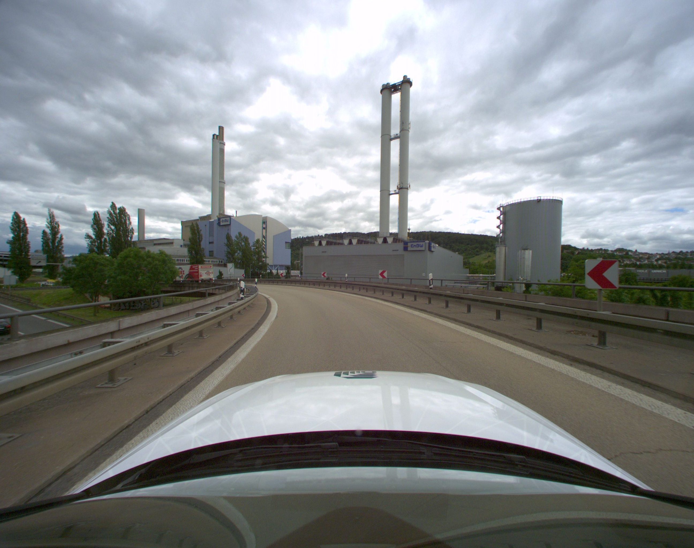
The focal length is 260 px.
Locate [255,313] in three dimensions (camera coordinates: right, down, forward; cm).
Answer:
(-383, 161, 1037)

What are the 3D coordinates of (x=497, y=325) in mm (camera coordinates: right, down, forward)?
(3595, 1294, 6429)

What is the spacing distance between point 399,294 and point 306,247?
6239 centimetres

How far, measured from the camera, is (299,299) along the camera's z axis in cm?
1630

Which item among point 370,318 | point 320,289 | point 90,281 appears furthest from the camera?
point 90,281

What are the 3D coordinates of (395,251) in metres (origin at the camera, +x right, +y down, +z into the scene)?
(10.44, -4.87, 61.86)

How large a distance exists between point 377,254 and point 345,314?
55171 millimetres

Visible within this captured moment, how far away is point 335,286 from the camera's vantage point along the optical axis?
2494 centimetres

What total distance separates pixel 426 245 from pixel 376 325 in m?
53.7

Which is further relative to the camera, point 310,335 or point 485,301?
point 485,301

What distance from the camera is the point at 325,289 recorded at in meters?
24.8

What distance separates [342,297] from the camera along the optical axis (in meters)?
16.3

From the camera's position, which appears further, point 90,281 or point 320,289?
point 90,281

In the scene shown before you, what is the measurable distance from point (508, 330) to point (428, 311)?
363 cm

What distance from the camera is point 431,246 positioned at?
192 ft

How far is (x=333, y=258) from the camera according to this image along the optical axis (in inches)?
2789

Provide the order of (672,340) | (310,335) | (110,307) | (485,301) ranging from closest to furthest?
1. (672,340)
2. (310,335)
3. (485,301)
4. (110,307)

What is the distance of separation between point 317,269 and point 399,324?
67.2 meters

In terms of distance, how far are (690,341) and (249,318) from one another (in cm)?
997

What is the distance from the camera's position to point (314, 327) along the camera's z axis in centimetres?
752

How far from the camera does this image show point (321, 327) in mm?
7407

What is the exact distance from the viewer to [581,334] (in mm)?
5178
